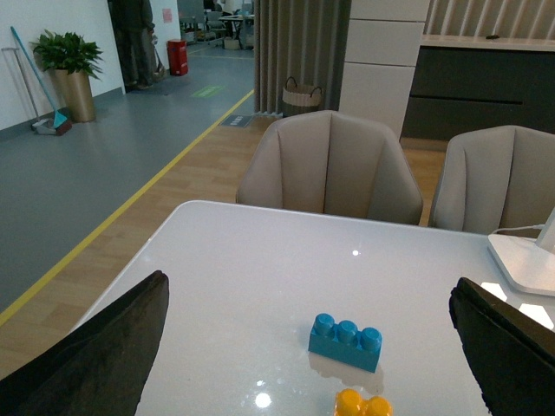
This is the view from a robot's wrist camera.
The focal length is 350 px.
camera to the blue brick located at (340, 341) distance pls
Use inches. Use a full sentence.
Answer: The blue brick located at (340, 341) lies at roughly 17.8in from the camera.
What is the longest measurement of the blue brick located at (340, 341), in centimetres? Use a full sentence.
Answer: The actual length of the blue brick located at (340, 341) is close to 9.2cm.
